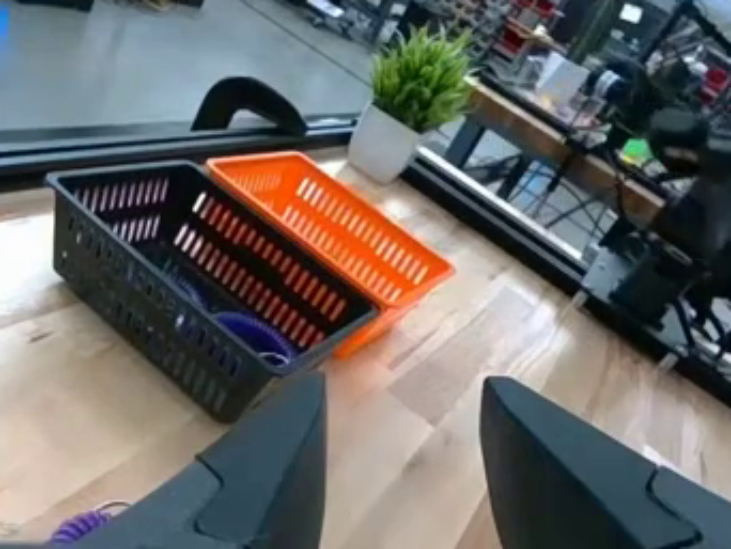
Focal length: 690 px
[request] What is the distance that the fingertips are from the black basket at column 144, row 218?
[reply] 0.335 metres.
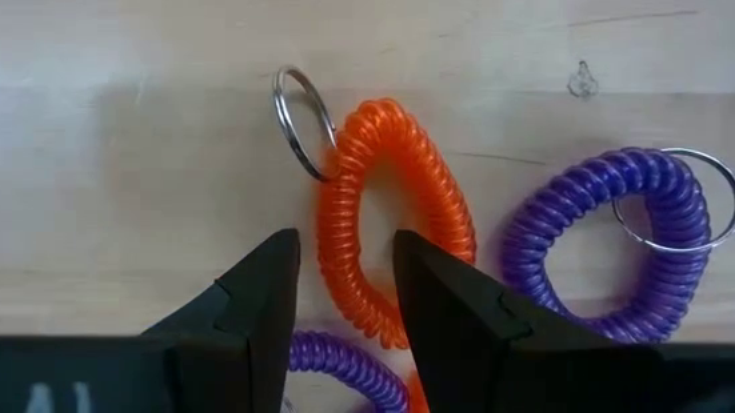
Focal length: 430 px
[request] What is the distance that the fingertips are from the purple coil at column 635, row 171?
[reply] 0.065 metres.
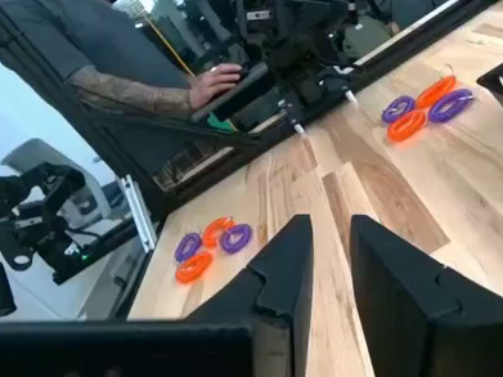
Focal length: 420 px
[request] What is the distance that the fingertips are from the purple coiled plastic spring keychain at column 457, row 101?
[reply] 0.441 metres.
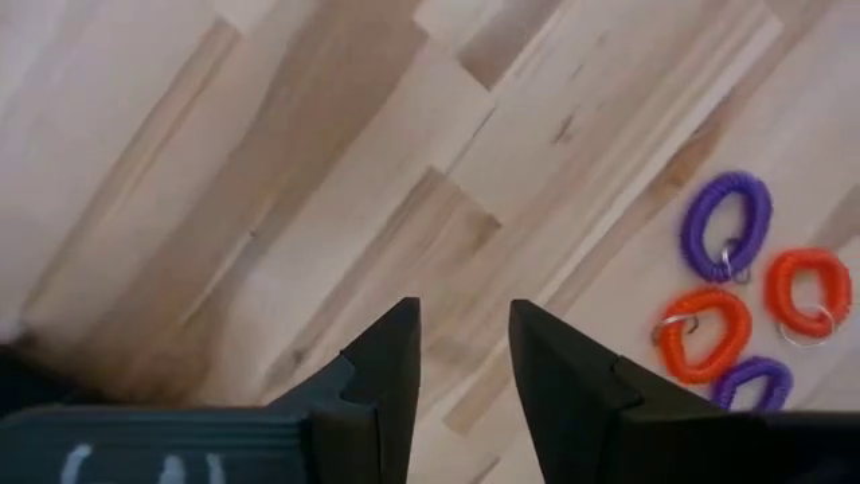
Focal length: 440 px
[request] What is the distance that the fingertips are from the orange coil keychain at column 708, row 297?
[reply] 0.183 metres.
